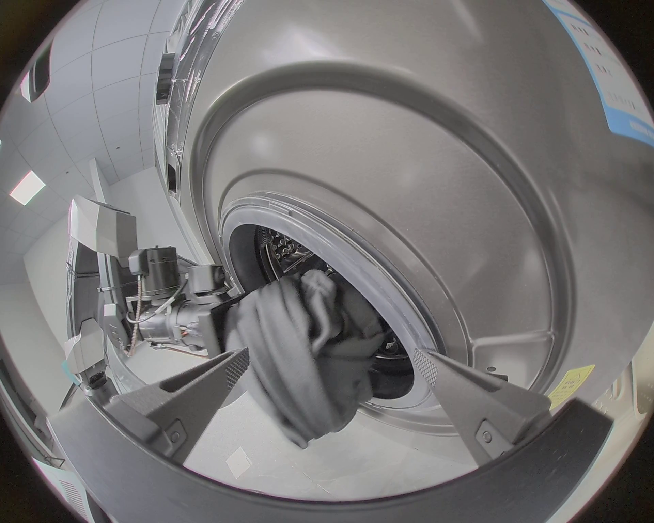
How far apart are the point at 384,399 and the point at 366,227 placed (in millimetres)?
231

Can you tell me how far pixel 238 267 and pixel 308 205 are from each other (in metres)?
0.211

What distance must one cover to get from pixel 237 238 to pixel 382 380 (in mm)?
293

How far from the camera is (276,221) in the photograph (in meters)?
0.116

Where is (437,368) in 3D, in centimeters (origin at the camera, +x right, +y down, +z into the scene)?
(5.4, 5.3, 7.0)

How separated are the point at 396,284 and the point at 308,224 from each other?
0.057m

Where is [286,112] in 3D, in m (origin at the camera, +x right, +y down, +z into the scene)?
(-0.019, -0.068, 0.065)

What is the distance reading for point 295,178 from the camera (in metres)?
0.090

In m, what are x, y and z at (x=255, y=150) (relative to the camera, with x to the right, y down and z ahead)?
(-0.044, -0.069, 0.094)

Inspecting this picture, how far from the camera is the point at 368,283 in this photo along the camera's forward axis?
0.296 feet

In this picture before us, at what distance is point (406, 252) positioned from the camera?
74 millimetres

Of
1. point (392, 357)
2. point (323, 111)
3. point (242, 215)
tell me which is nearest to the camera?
point (323, 111)

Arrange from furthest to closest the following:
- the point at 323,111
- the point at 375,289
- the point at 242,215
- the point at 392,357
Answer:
the point at 392,357 > the point at 242,215 > the point at 375,289 > the point at 323,111

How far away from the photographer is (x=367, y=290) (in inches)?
3.67

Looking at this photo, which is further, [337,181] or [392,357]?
[392,357]

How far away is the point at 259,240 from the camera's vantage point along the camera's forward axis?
27.3cm

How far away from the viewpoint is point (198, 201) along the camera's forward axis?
207mm

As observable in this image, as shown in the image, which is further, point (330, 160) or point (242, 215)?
point (242, 215)

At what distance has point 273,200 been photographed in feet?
0.359

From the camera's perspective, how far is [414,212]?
61mm

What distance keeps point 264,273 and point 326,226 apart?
26.4cm

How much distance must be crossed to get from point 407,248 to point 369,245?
18 mm

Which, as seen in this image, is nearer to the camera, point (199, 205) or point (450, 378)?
point (450, 378)
